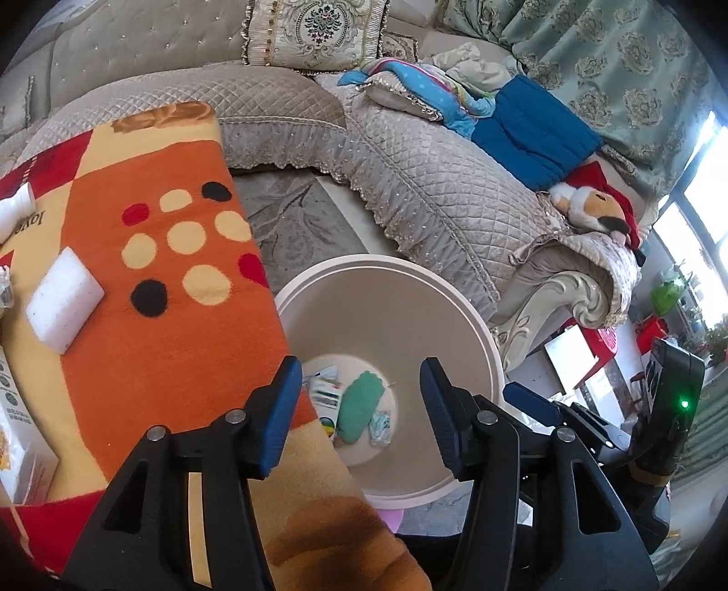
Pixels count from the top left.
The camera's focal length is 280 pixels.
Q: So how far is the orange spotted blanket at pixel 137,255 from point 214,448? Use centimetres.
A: 17.4
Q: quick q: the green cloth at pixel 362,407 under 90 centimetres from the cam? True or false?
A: true
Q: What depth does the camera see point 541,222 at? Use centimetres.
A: 63.2
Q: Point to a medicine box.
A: 326,396
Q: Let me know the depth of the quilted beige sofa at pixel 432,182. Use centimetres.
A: 68.2
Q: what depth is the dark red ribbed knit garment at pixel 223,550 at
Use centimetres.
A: dark red ribbed knit garment not visible
